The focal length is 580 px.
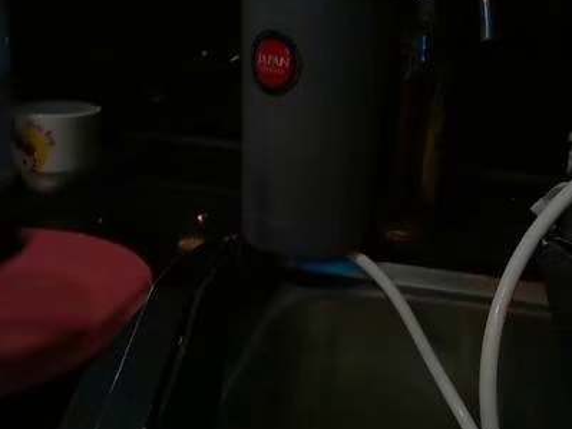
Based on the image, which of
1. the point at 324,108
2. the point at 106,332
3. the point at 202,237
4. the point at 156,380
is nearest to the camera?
the point at 156,380

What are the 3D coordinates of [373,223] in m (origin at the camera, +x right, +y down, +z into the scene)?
(0.078, 0.006, 0.505)

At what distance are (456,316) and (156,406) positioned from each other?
1.415 ft

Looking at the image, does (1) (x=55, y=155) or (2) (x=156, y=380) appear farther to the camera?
(1) (x=55, y=155)

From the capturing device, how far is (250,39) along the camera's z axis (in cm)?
42.3

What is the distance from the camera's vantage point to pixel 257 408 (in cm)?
42.4

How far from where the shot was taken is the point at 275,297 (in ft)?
1.521

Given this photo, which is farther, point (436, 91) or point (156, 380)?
point (436, 91)

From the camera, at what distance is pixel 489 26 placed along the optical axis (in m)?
0.313

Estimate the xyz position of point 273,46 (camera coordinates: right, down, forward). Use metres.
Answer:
(-0.009, -0.121, 0.407)

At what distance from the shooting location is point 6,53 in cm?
54.9

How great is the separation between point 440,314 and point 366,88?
196 mm

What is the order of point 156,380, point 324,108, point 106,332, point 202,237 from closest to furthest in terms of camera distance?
point 156,380
point 106,332
point 324,108
point 202,237

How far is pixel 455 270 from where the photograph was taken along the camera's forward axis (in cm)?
48.7

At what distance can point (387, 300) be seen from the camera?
18.81 inches

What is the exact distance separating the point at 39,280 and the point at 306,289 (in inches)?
7.67

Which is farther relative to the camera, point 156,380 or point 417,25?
point 417,25

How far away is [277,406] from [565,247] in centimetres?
38.8

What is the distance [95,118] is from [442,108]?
330 millimetres

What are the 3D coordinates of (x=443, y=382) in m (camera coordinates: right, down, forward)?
(0.126, 0.133, 0.461)

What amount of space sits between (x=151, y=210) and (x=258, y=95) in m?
0.175

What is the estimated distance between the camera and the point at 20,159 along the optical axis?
56.2 cm

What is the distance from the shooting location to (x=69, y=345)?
0.336 metres
